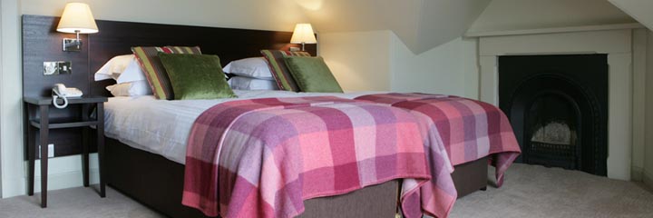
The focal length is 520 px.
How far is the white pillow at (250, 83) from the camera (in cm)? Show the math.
Opposite edges: (228, 82), (277, 84)
Real size across the view ≈ 38.6 cm
Apparent size = √((277 − 228)² + (84 − 82)²) = 49 px
Distance = focal length × real size / apparent size = 520 × 38.6 / 49 = 409.6 cm
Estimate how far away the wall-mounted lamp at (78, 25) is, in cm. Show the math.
Opposite edges: (77, 2), (77, 50)
Real size across the view ≈ 29.7 cm
Apparent size = 50 − 2 = 48 px
Distance = focal length × real size / apparent size = 520 × 29.7 / 48 = 321.8 cm
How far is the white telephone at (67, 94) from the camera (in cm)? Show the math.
Opposite edges: (52, 95), (83, 95)
Real size across the view ≈ 18.3 cm
Apparent size = 83 − 52 = 31 px
Distance = focal length × real size / apparent size = 520 × 18.3 / 31 = 307.0 cm
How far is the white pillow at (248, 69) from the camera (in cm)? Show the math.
Opposite edges: (222, 68), (272, 73)
Real size across the view ≈ 38.4 cm
Apparent size = √((272 − 222)² + (73 − 68)²) = 50 px
Distance = focal length × real size / apparent size = 520 × 38.4 / 50 = 399.4 cm
